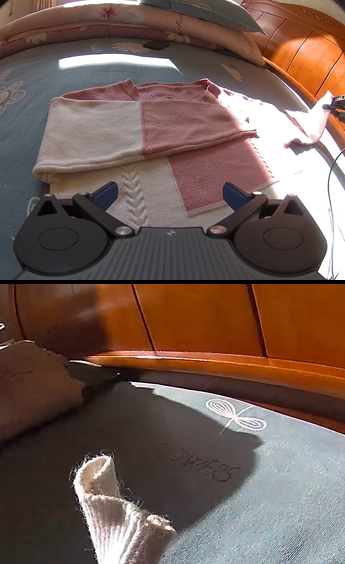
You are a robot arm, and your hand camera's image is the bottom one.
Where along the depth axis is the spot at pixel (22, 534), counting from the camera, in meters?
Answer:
0.374
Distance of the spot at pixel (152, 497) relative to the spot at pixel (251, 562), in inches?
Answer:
5.5
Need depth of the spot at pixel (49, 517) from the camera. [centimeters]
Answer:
38.8
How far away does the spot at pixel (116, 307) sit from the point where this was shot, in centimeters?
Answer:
69.8
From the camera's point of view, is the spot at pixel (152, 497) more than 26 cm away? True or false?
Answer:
true
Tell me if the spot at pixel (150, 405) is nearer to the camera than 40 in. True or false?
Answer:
true
